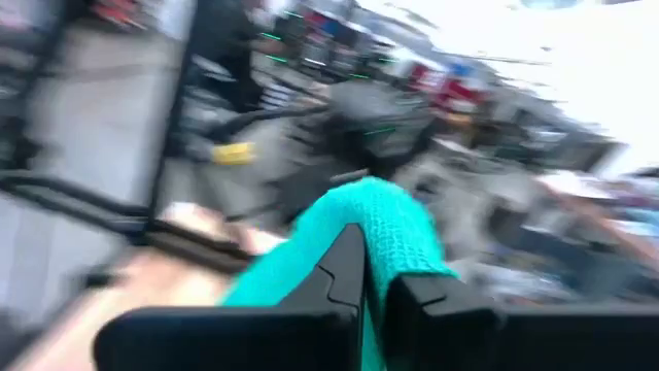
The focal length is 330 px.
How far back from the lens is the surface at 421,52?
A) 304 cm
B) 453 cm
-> B)
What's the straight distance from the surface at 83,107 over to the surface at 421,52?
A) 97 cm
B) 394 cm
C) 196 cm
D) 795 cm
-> B)
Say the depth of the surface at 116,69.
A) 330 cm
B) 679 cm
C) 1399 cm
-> A)
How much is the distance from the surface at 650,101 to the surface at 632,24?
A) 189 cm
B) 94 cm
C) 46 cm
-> B)
